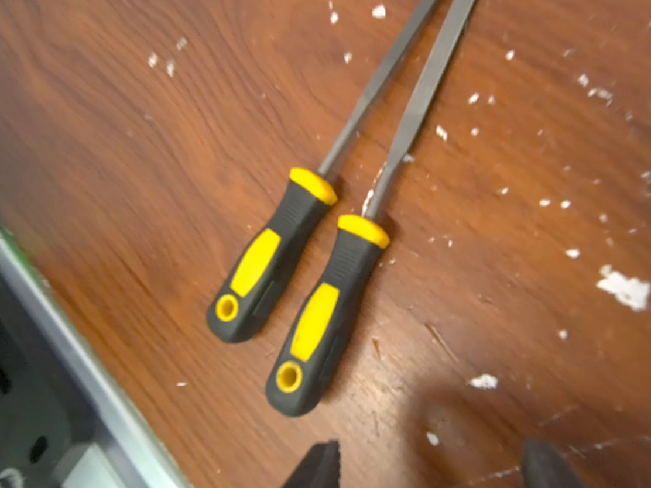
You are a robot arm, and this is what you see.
What's the range from the camera to the surface at column 77, row 57?
Answer: 221mm
Depth reading at the surface at column 621, row 350?
Answer: 100mm
I'd like the distance from the camera to the surface at column 549, row 208.
Answer: 114mm
how far away is the surface at column 433, row 311 from the camera in this shot
Answer: 126mm
